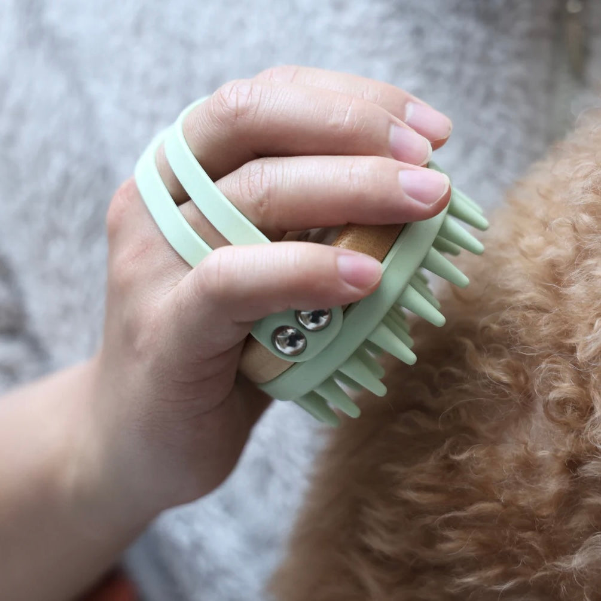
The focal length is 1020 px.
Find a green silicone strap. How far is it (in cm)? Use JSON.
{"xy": [198, 245], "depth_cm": 29.2}
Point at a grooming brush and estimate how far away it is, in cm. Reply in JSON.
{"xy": [328, 332], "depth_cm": 27.5}
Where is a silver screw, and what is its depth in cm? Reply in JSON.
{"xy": [314, 319], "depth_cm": 27.5}
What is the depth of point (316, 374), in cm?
28.4
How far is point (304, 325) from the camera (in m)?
0.277
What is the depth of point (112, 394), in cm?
35.6
